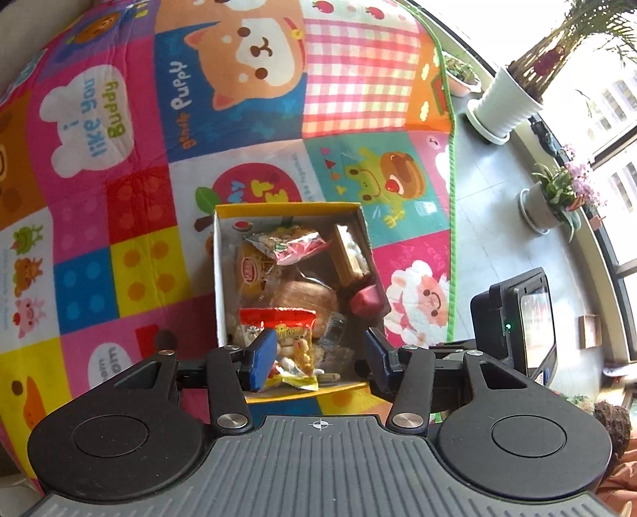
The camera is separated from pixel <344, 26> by 0.321m.
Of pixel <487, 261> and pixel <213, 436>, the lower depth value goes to pixel <213, 436>.
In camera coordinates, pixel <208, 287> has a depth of 0.331m.
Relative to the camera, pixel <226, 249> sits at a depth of 0.315m.
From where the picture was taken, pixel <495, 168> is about 1.371m away.
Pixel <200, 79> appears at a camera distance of 0.294m.
